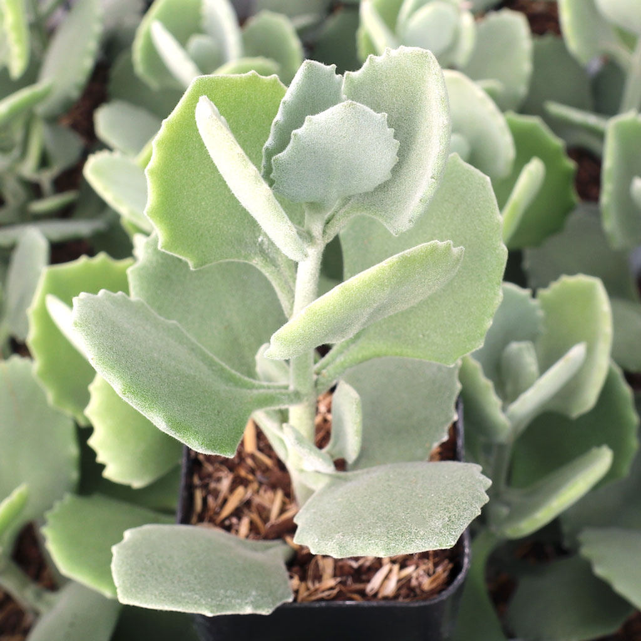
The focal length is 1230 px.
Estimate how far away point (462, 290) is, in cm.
33.8
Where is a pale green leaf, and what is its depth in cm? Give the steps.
Location: (169, 373)
Endpoints: (74, 308), (245, 423)
Apparent size = sqrt((245 - 74)^2 + (423 - 308)^2) = 206 px
Actual size ≈ 5.3 cm
Depth = focal length * actual size / apparent size = 1230 * 5.3 / 206 = 31.6 cm
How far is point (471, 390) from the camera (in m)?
0.414
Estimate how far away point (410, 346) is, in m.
0.348
